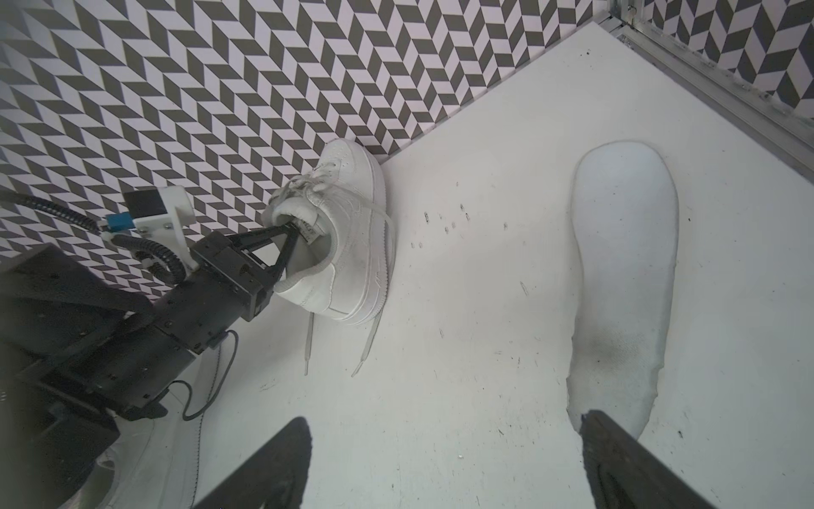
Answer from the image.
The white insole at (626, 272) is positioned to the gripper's right.
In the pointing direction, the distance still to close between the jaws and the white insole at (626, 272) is 156 mm.
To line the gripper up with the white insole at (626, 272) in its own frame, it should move 168 mm to the right and 27 mm down.
